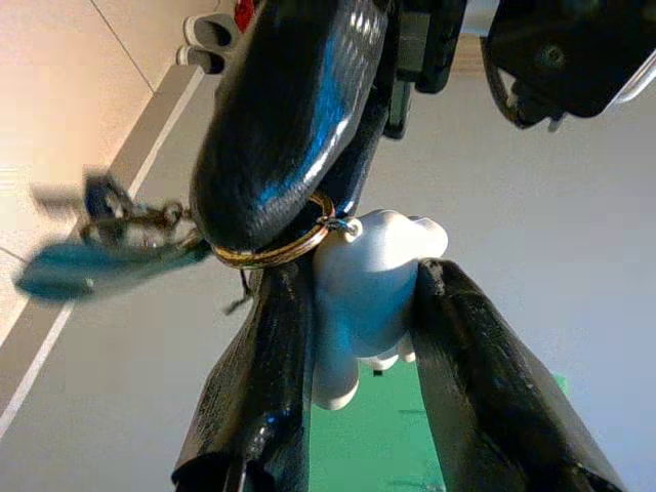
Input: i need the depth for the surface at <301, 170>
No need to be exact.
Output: 7cm
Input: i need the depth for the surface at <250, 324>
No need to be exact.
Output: 7cm
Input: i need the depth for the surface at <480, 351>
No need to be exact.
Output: 7cm
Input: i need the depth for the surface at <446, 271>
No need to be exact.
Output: 9cm
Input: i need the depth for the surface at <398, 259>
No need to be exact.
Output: 9cm
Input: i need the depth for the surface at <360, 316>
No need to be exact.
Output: 8cm
